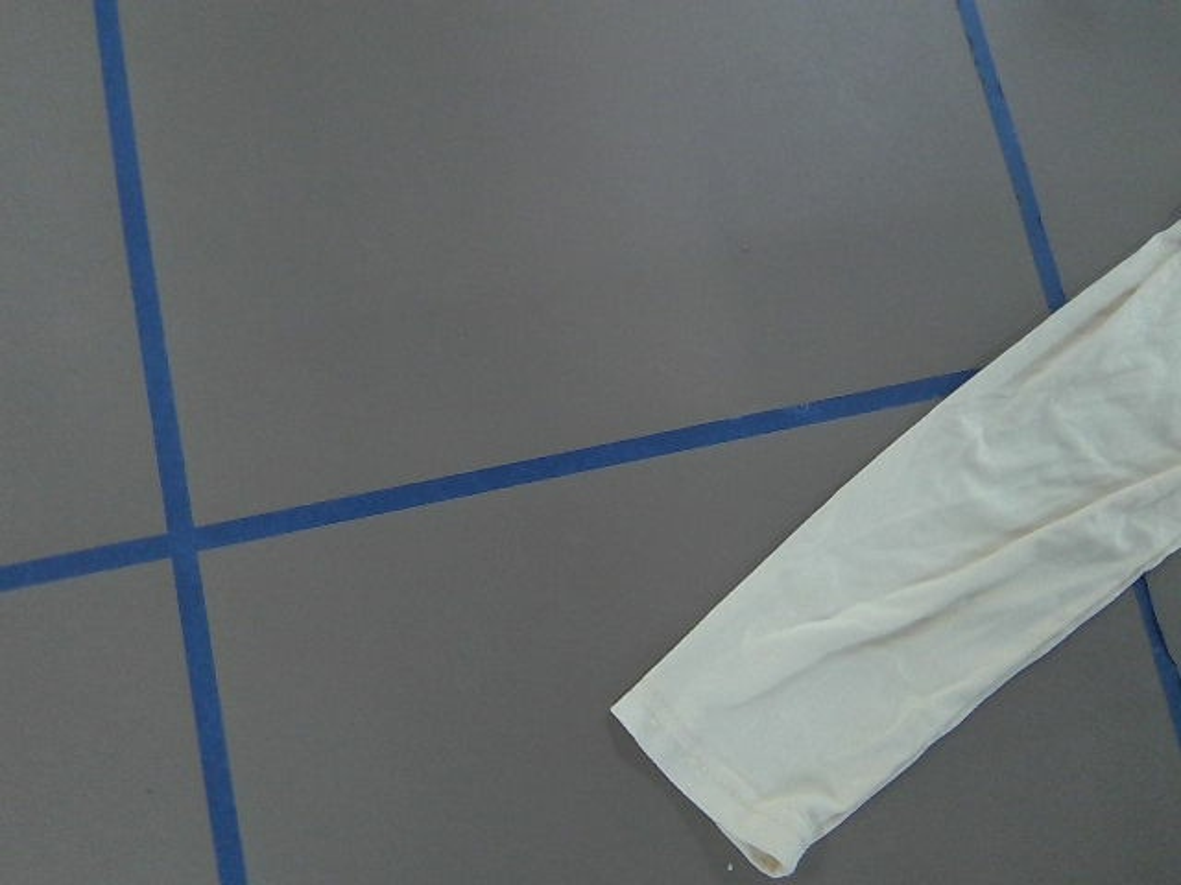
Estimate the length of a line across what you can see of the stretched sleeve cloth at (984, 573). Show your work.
True span ≈ 11.1 cm
Endpoints: (883, 453), (1048, 650)
Span in the image = √((1048 − 883)² + (650 − 453)²) = 257 px
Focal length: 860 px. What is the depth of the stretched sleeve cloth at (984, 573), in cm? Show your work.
Depth = focal length × true span / span in the image = 860 × 11.1 / 257 = 37.1 cm
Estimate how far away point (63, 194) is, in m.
0.358
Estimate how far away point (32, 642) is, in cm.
33.1
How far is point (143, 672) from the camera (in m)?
0.333
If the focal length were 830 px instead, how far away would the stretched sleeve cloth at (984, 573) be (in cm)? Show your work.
Depth = focal length × true span / span in the image = 830 × 11.1 / 257 = 35.8 cm
